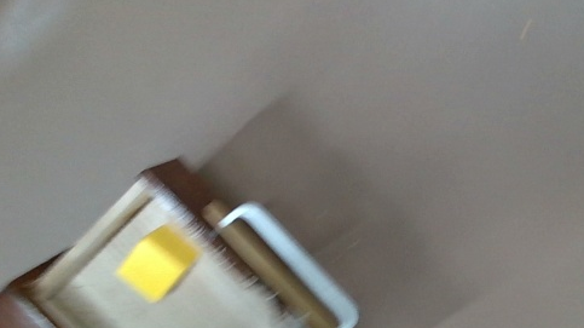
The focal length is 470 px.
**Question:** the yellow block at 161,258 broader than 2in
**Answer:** yes

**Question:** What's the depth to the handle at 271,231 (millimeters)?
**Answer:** Looks like 467mm.

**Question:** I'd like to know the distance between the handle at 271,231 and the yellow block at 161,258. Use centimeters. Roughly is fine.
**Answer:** They're about 11cm apart.

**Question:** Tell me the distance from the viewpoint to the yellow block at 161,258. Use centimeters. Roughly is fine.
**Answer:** Around 44cm.

